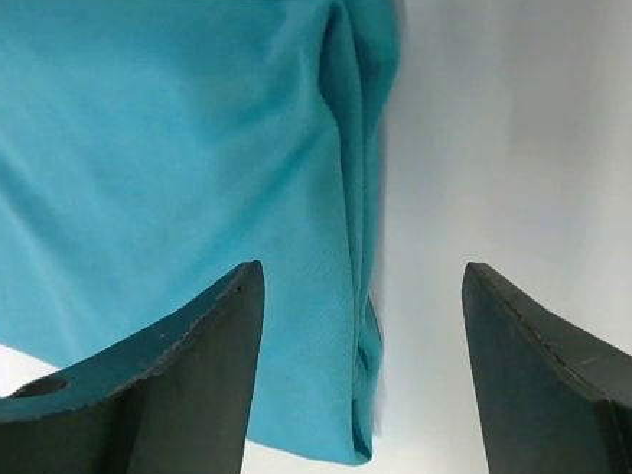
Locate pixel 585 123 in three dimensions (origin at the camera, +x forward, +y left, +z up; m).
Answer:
(0.160, -0.078, 0.033)

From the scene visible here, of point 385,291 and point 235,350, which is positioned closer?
point 235,350

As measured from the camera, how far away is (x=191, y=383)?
9.8cm

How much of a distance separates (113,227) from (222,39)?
100 millimetres

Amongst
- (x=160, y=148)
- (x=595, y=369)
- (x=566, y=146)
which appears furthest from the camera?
(x=160, y=148)

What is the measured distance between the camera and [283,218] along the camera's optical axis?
196 millimetres

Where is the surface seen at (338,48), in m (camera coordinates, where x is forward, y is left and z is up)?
(0.169, -0.007, 0.055)

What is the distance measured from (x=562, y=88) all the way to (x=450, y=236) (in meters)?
0.059

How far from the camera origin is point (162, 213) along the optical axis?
0.222m

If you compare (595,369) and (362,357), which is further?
(362,357)

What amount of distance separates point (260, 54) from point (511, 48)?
2.91 inches

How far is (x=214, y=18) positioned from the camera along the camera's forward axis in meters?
0.178

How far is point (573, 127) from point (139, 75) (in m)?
0.139

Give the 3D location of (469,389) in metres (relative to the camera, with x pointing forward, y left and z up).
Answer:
(0.211, -0.059, -0.059)

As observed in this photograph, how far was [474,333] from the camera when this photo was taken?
0.440ft

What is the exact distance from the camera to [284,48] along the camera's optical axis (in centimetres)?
16.8

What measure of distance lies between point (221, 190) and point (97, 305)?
0.340ft

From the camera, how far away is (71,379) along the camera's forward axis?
9.0 centimetres

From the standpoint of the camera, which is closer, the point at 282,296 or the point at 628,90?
the point at 628,90

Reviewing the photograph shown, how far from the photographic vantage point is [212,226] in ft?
0.690

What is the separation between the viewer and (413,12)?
17.2cm

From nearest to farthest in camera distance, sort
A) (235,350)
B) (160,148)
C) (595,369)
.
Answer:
1. (595,369)
2. (235,350)
3. (160,148)

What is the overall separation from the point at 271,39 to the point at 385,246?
80mm
